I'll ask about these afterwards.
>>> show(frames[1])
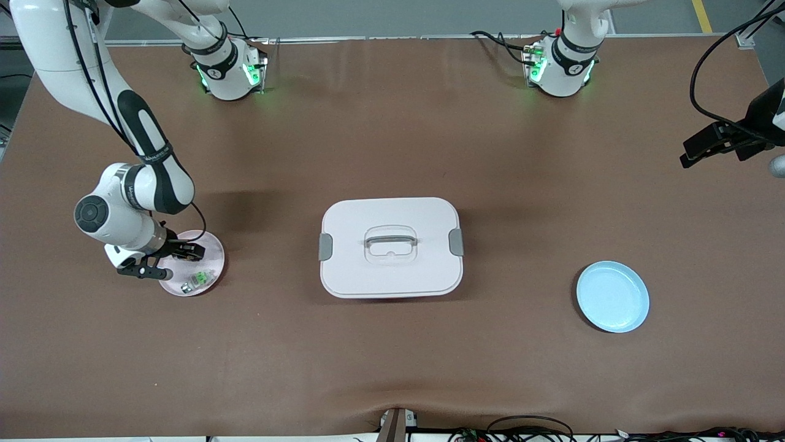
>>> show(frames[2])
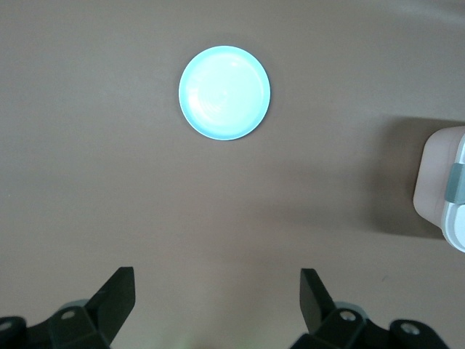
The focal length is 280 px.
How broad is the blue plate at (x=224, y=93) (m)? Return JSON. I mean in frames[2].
{"result_m": 0.19}

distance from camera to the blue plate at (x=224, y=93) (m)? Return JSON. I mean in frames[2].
{"result_m": 0.58}

